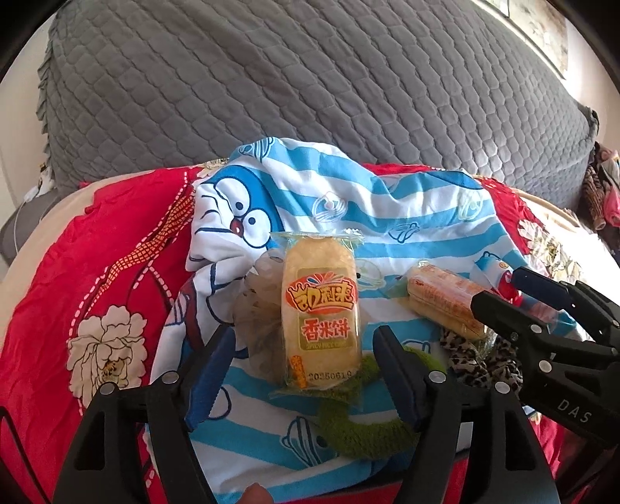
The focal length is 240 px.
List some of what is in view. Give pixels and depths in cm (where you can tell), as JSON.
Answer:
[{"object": "upright rice cracker pack", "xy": [322, 314], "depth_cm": 11.3}, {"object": "green knitted ring", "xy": [372, 427]}, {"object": "mesh pouf", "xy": [260, 310]}, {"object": "blue-striped cartoon cloth", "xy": [349, 209], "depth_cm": 21.5}]

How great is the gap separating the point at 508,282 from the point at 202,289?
219mm

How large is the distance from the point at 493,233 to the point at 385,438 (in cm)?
23.5

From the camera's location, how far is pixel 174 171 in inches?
11.77

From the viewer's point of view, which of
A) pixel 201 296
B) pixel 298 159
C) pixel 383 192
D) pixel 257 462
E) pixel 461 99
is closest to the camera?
pixel 257 462

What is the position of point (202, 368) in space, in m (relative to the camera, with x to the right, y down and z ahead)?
(-0.039, 0.039, 0.078)

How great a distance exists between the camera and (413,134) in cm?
40.6

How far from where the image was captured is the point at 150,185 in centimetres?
26.7

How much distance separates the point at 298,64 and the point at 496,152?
1.765ft

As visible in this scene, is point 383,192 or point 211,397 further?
point 383,192

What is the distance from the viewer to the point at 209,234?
0.149 meters

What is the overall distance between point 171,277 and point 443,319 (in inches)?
8.55

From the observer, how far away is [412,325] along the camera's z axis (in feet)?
0.549

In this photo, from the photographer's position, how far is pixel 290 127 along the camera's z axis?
383 mm

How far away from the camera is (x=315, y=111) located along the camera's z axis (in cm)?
36.6

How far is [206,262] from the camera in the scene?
0.481 ft

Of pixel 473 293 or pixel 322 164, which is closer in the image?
pixel 473 293

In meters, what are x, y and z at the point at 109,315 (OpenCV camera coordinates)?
(-0.161, 0.040, 0.144)
